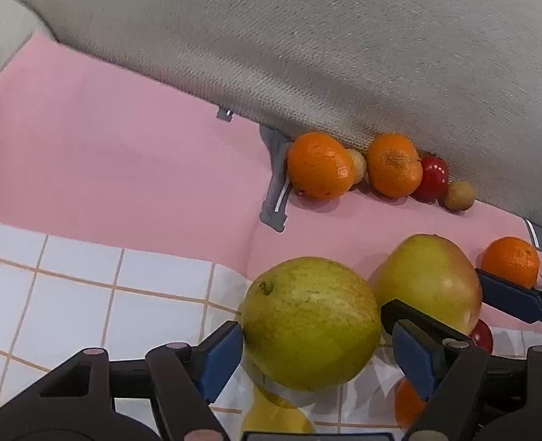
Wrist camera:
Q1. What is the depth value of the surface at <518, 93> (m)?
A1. About 0.233 m from the camera.

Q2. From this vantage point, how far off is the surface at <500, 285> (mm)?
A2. Looks like 194 mm.

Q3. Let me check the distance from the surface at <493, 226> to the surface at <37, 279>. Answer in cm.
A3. Approximately 32.2 cm.

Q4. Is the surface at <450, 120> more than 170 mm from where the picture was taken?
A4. Yes

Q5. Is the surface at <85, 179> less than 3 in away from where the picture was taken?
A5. No

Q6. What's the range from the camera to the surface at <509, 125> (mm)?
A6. 251 mm.

